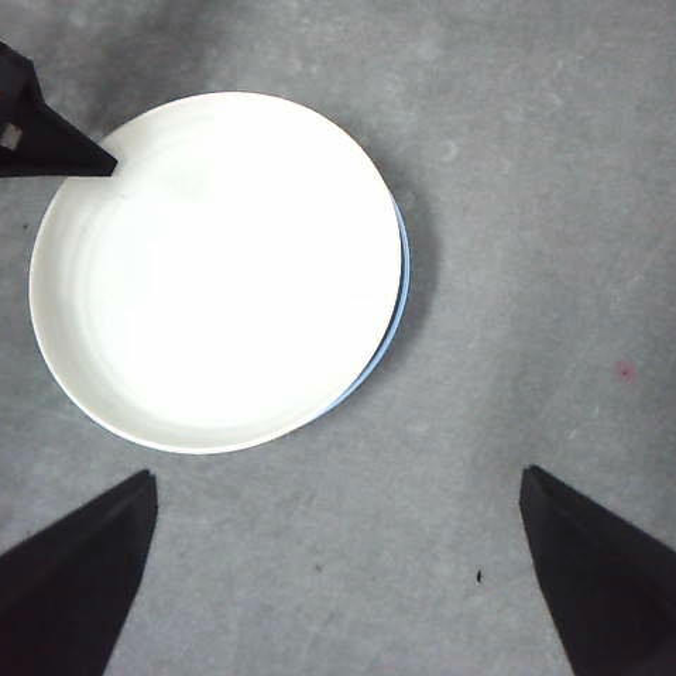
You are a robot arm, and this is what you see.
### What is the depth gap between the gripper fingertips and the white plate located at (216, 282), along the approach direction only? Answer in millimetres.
254 mm

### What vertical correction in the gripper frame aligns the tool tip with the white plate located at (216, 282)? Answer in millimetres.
down 33 mm

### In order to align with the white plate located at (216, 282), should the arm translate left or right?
left

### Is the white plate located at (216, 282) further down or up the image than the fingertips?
up

